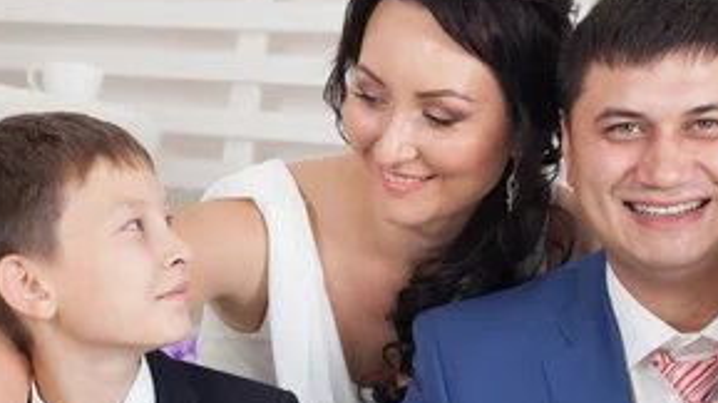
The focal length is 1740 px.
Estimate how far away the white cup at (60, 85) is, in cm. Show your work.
Endpoints: (26, 73), (102, 86)
Actual size ≈ 15.0 cm
Size in pixels = sqrt((102 - 26)^2 + (86 - 73)^2) = 77 px
Depth = focal length * actual size / size in pixels = 1740 * 15.0 / 77 = 339.0 cm
